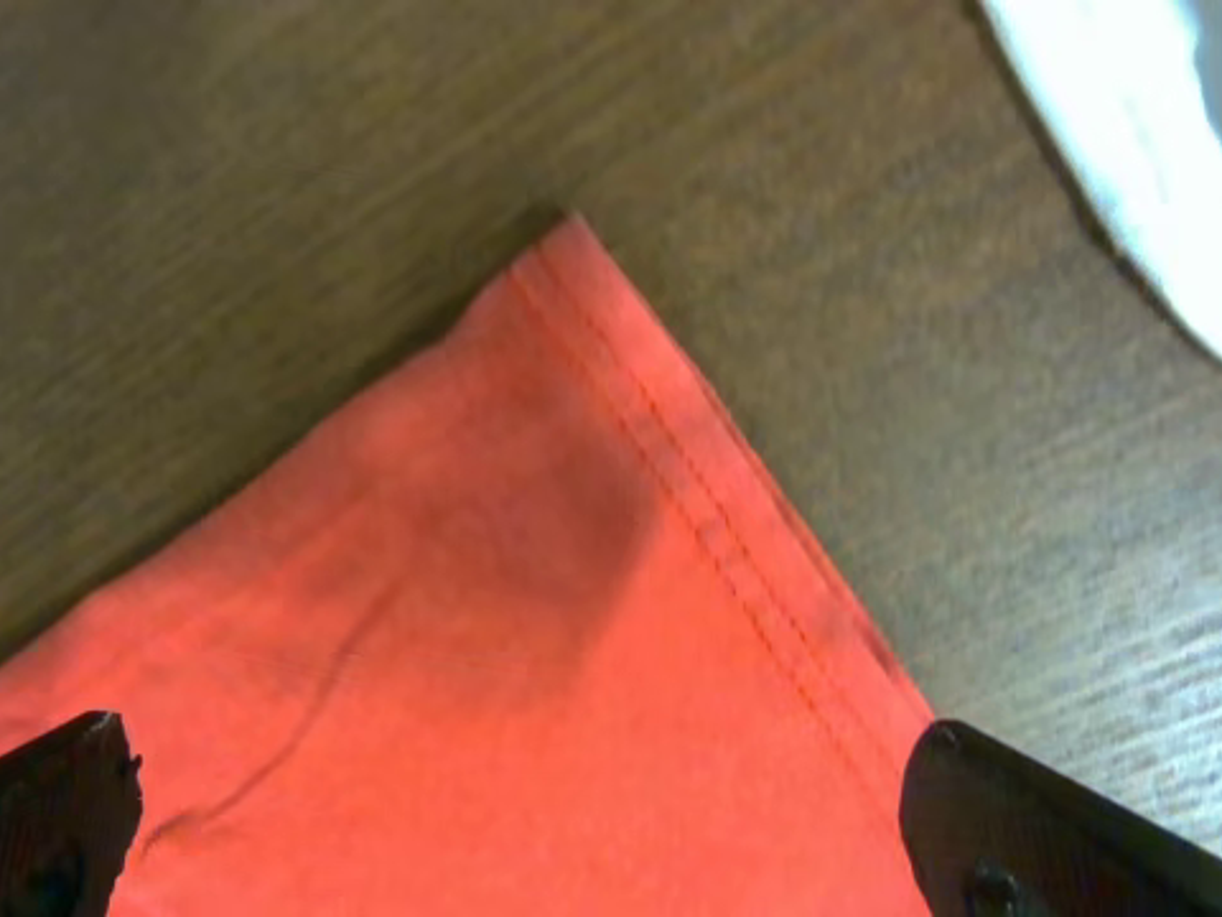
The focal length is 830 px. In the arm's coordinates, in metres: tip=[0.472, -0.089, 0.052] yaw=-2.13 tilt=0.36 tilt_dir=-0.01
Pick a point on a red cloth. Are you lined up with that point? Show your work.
Red cloth: pixel (502, 678)
Where the gripper would land: (583, 608)
Error right in the image ≈ -0.015 m
Error up in the image ≈ -0.015 m
Image right, in the arm's axes = (cos(yaw), sin(yaw)) = (cos(-2.13), sin(-2.13)) = (-0.531, -0.848)
Image up, in the arm's axes = (-sin(yaw), cos(yaw)) = (0.848, -0.531)
Move = error right × image right + error up × image up = -0.015 × (-0.531, -0.848) + (-0.015) × (0.848, -0.531) = (-0.005, 0.021) m
New position = tip + move = (0.472, -0.089) + (-0.005, 0.021) = (0.467, -0.068) m
Length of the move = √((-0.005)² + 0.021²) = 0.022 m
Lined up (within 0.02 m)? 0.022 ≥ 0.02, so no
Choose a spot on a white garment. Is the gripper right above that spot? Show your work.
White garment: pixel (1185, 87)
Where the gripper would land: (583, 608)
Error right in the image ≈ 0.089 m
Error up in the image ≈ 0.086 m
Image right, in the arm's axes = (cos(yaw), sin(yaw)) = (cos(-2.13), sin(-2.13)) = (-0.531, -0.848)
Image up, in the arm's axes = (-sin(yaw), cos(yaw)) = (0.848, -0.531)
Move = error right × image right + error up × image up = 0.089 × (-0.531, -0.848) + 0.086 × (0.848, -0.531) = (0.026, -0.121) m
New position = tip + move = (0.472, -0.089) + (0.026, -0.121) = (0.498, -0.210) m
Length of the move = √(0.026² + (-0.121)²) = 0.124 m
Lined up (within 0.02 m)? 0.124 ≥ 0.02, so no
